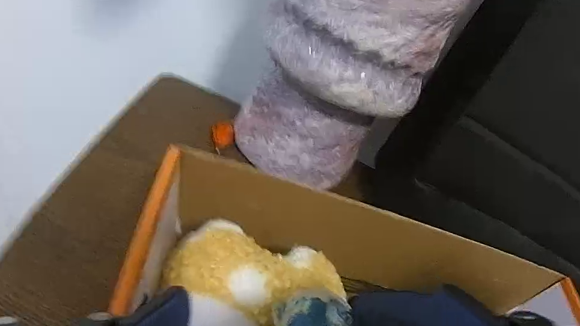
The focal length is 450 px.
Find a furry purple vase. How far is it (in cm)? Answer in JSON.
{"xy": [362, 18], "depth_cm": 26.7}
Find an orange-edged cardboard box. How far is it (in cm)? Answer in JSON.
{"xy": [375, 246], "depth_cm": 29.4}
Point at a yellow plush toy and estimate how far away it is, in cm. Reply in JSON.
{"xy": [219, 263], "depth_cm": 20.7}
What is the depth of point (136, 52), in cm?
43.7
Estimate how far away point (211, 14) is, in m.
0.406
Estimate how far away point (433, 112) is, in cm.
36.5
